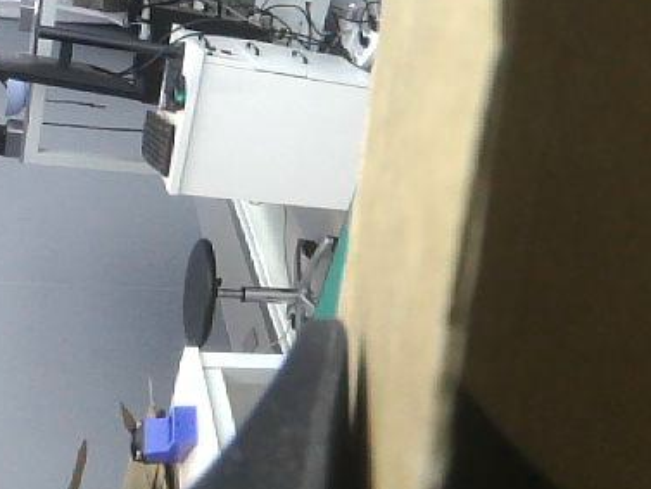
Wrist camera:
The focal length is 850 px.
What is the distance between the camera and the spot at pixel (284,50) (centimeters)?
~276.4 cm.
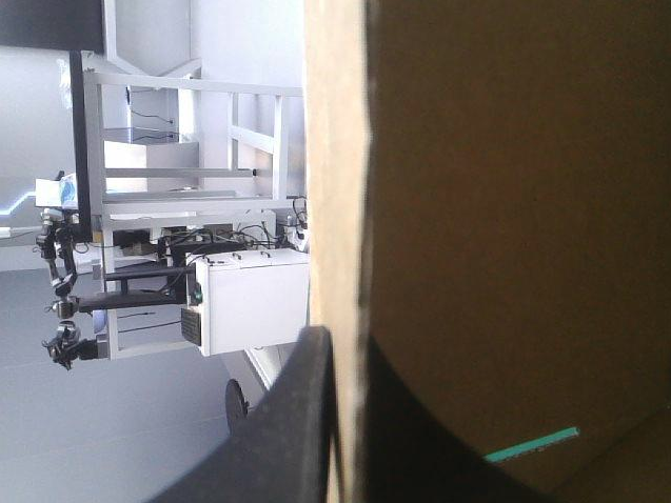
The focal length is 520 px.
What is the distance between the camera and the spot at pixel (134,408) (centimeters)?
~340.7 cm.
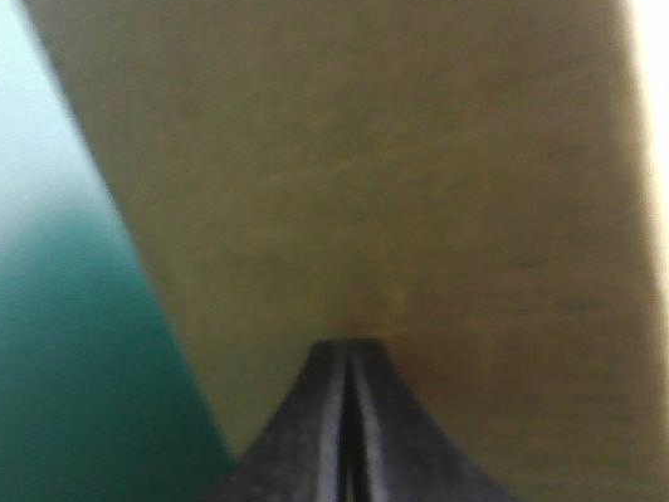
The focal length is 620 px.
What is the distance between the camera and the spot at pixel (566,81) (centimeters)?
~9.1 cm.
